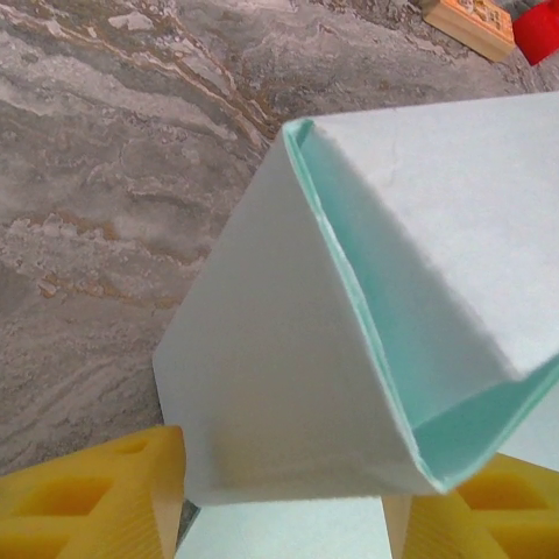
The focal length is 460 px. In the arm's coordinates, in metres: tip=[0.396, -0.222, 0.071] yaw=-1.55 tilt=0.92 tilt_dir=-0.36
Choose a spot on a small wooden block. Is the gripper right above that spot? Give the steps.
Small wooden block: pixel (479, 23)
Where the gripper would land: (280, 452)
Error right in the picture ≈ 0.145 m
Error up in the picture ≈ 0.235 m
Picture right, in the arm's axes = (cos(yaw), sin(yaw)) = (cos(-1.55), sin(-1.55)) = (0.021, -1.000)
Picture up, in the arm's axes = (-sin(yaw), cos(yaw)) = (1.000, 0.021)
Move = error right × picture right + error up × picture up = 0.145 × (0.021, -1.000) + 0.235 × (1.000, 0.021) = (0.238, -0.140) m
New position = tip + move = (0.396, -0.222) + (0.238, -0.140) = (0.634, -0.362) m
Distance to move = √(0.238² + (-0.140)²) = 0.276 m
Lined up (within 0.02 m)? 0.276 ≥ 0.02, so no
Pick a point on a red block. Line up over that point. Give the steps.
Red block: pixel (545, 28)
Where the gripper would land: (280, 452)
Error right in the picture ≈ 0.208 m
Error up in the picture ≈ 0.262 m
Picture right, in the arm's axes = (cos(yaw), sin(yaw)) = (cos(-1.55), sin(-1.55)) = (0.021, -1.000)
Picture up, in the arm's axes = (-sin(yaw), cos(yaw)) = (1.000, 0.021)
Move = error right × picture right + error up × picture up = 0.208 × (0.021, -1.000) + 0.262 × (1.000, 0.021) = (0.266, -0.202) m
New position = tip + move = (0.396, -0.222) + (0.266, -0.202) = (0.662, -0.424) m
Distance to move = √(0.266² + (-0.202)²) = 0.334 m
Lined up before the move (within 0.02 m)? 0.334 ≥ 0.02, so no
